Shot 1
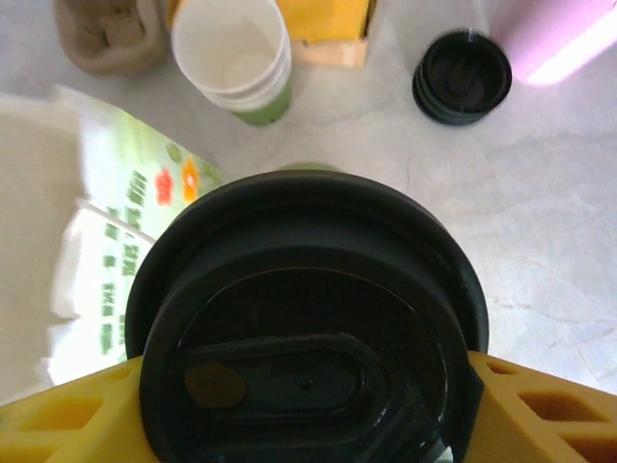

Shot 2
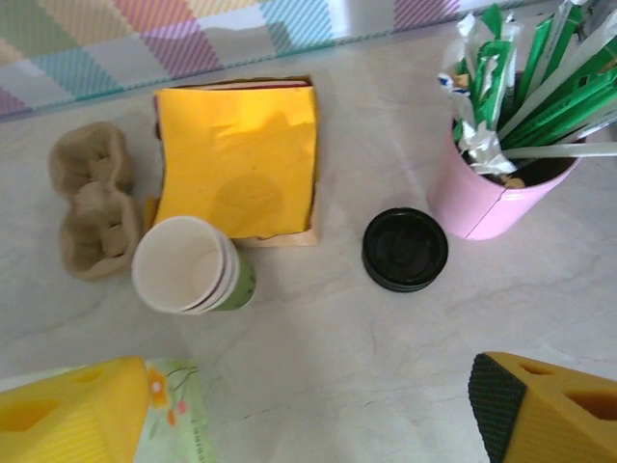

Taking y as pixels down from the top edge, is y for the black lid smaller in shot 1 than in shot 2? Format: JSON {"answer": "yes"}
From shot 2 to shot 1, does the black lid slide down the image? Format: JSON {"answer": "no"}
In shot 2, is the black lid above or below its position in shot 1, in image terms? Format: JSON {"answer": "below"}
